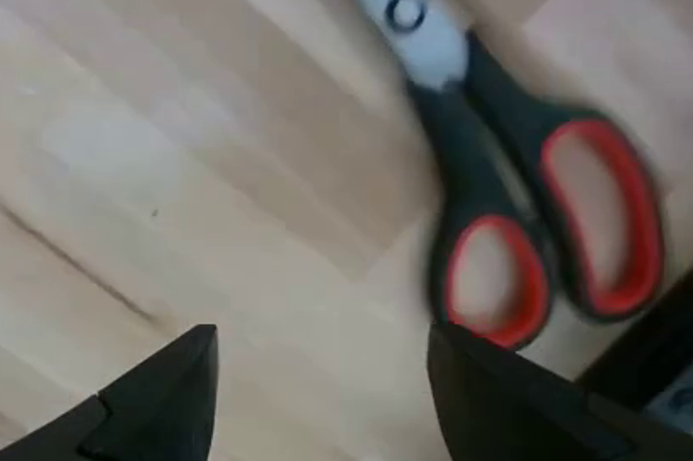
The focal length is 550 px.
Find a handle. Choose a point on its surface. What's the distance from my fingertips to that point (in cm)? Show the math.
Where the fingertips would meet: at (337, 354), depth ≈ 10.9 cm
Handle: at (531, 120), depth ≈ 16.2 cm
Ahead = object depth - fingertip depth = 16.2 - 10.9 = 5.3 cm
Right of the fingertips ≈ 6.2 cm
Down from the fingertips ≈ -6.0 cm
Straight-line distance = √(ahead² + right² + down²) = √(5.3² + 6.2² + (-6.0)²) = 10.1 cm
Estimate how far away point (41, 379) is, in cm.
19.0
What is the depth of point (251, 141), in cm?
16.8
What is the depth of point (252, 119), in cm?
16.6
